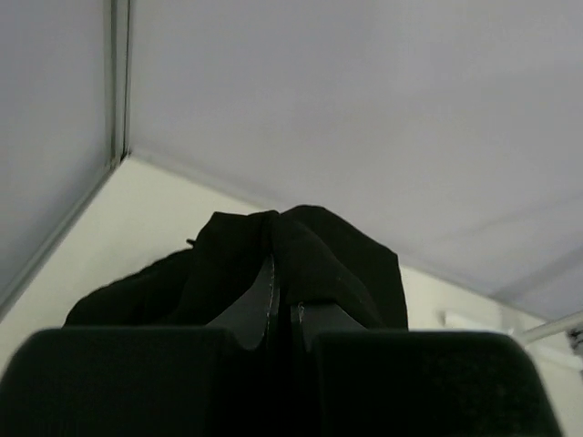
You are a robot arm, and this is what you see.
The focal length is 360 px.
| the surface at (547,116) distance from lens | 20.7 in |
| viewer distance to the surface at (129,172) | 27.8 in |
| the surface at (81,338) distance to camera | 1.3 in |
